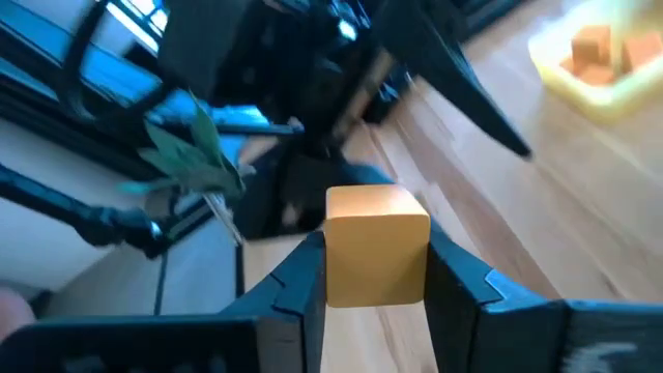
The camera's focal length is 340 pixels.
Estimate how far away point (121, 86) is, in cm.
276.6
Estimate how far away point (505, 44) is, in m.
0.54
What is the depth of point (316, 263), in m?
0.08
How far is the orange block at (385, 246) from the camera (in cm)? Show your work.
Actual span ≈ 2.9 cm
Opposite edges: (325, 246), (428, 246)
Span in pixels = 428 - 325 = 103 px
Depth = focal length · actual span / span in pixels = 340 · 2.9 / 103 = 9.6 cm
